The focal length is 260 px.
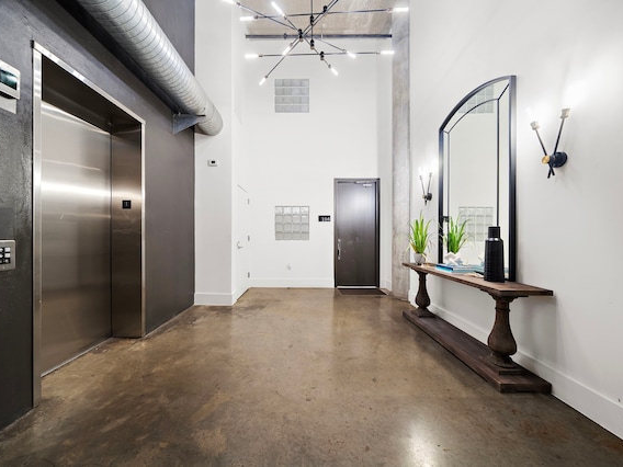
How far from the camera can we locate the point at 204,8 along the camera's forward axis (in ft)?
12.6

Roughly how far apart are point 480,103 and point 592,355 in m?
2.30

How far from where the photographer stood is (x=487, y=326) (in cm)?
254

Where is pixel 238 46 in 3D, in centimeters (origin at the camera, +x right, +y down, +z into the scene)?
(-127, -323, 436)

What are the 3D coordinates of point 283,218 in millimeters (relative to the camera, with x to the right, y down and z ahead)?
(-626, -323, 5553)

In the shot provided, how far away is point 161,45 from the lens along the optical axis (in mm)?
2153

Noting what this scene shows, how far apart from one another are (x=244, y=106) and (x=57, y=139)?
3849mm

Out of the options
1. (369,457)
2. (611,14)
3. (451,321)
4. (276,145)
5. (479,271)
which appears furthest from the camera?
(276,145)

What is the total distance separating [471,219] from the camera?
281 centimetres

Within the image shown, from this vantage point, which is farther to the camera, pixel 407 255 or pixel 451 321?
pixel 407 255

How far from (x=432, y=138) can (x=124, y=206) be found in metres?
3.85

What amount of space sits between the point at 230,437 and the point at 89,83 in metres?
2.69

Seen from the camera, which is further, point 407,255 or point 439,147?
point 407,255

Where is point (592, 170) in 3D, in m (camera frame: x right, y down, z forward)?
(1.73, -0.39, 1.65)

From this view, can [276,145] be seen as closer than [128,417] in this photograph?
No

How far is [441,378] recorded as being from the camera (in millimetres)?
2052

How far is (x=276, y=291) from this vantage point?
5.15 metres

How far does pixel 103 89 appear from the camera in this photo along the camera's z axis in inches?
82.7

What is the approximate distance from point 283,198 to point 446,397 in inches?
176

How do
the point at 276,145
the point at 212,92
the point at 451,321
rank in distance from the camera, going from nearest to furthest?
the point at 451,321
the point at 212,92
the point at 276,145

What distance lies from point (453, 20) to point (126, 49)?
135 inches

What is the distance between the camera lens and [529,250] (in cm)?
209

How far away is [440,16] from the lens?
326 cm
